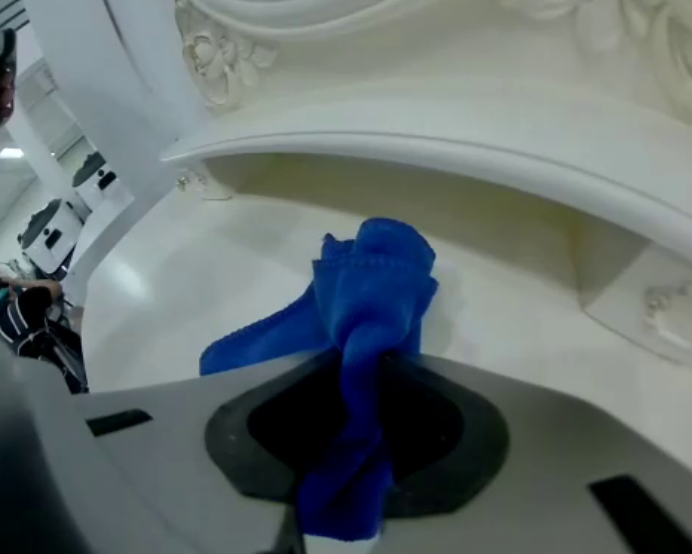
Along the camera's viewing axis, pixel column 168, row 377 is 15.8 centimetres out.
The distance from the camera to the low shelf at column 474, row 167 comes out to 6.4 centimetres.
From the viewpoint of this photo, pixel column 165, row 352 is 17.3 centimetres away.
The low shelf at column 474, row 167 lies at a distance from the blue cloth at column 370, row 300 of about 6.9 centimetres.
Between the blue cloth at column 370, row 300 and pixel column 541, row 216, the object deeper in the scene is pixel column 541, row 216.
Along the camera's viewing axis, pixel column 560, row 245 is 11.8 centimetres out.
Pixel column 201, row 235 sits 26.4 centimetres from the camera.
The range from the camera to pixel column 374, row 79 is 15.5 centimetres.
